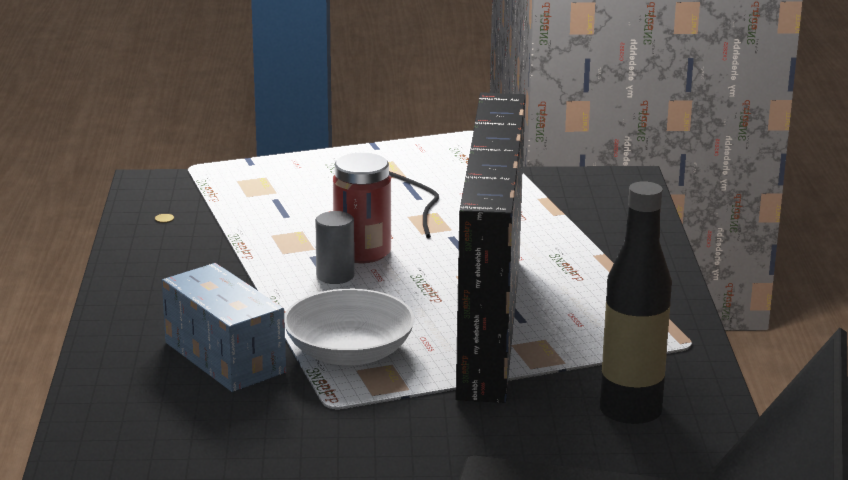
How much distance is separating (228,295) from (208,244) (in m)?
0.284

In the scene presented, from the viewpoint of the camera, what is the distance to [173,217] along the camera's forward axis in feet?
6.871

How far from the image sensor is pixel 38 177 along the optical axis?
3.824 meters

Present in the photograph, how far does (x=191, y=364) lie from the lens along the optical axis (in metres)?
1.782

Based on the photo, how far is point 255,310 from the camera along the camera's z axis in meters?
1.731

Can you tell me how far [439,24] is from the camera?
15.673 ft

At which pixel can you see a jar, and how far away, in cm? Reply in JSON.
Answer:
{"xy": [365, 202], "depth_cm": 194.8}

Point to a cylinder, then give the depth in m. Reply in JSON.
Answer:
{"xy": [334, 247], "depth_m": 1.919}

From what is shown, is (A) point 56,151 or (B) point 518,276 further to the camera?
(A) point 56,151

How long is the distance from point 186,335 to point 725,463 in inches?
22.07

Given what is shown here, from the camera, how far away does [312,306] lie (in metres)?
1.834

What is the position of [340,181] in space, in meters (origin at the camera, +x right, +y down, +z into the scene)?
(-0.092, -0.064, 1.954)

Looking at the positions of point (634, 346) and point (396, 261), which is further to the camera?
point (396, 261)

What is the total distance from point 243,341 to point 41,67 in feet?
9.470

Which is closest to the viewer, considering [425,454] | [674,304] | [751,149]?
[425,454]

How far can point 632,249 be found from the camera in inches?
64.02

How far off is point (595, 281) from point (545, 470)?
1.321 ft

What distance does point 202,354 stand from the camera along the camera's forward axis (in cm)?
176.1

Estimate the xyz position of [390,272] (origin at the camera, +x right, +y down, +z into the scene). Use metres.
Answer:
(-0.037, 0.036, 1.966)
